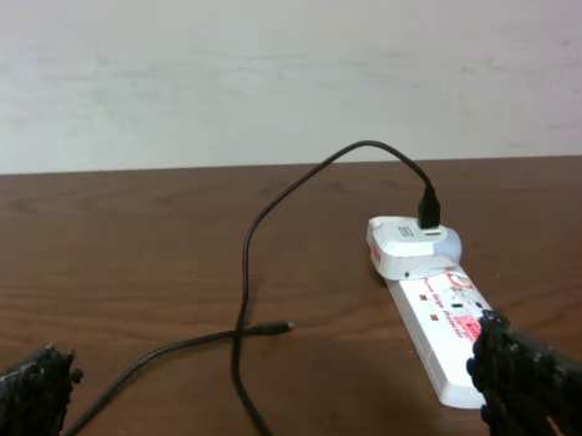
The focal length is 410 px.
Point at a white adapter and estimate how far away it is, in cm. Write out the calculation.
Location: (415, 254)
Edges: (404, 323), (476, 289)
Size in pixels = √((476 - 404)² + (323 - 289)²) = 80 px
True size ≈ 6.4 cm
Depth = focal length × true size / size in pixels = 410 × 6.4 / 80 = 32.8 cm
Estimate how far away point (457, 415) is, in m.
0.255
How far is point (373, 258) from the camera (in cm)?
35.6
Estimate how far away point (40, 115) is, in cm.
58.1
